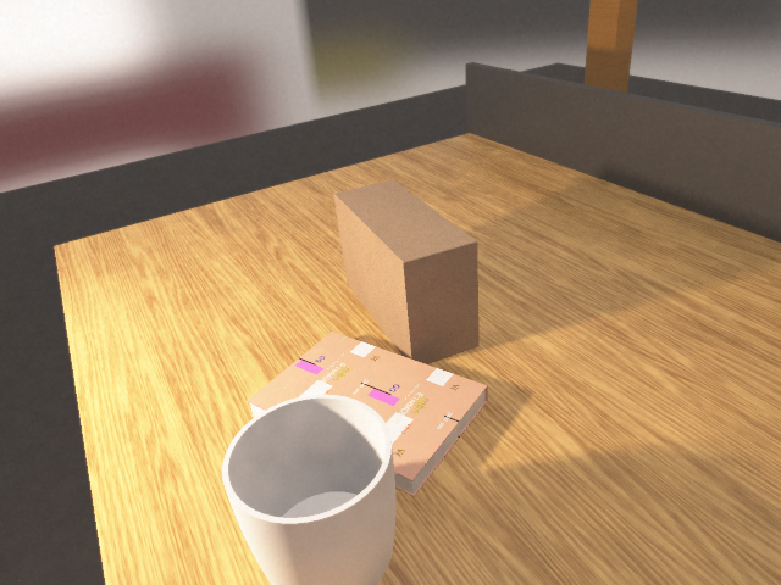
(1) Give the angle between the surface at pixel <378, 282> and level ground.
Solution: 90°.
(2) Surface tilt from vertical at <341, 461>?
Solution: 6°.
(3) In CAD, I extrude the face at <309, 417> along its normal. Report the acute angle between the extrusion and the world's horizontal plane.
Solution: 1°.
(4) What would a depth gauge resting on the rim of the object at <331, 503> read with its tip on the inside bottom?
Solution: 98 mm.
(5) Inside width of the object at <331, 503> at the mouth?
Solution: 109 mm.
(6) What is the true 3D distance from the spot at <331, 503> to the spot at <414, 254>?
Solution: 245 mm.
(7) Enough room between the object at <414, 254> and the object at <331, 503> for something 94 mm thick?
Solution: Yes.
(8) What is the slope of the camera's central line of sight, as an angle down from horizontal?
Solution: 31°.
